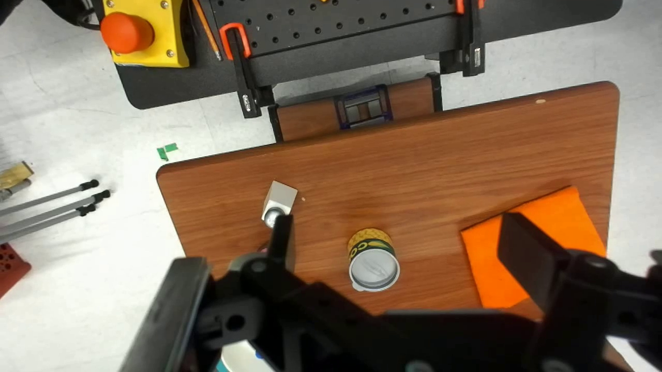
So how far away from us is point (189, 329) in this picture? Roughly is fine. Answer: Point (189, 329) sits about 9 cm away.
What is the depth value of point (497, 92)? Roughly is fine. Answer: Estimated at 112 cm.
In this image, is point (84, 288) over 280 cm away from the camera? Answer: no
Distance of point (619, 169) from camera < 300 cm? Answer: yes
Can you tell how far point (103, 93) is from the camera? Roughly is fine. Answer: Its depth is about 117 cm.
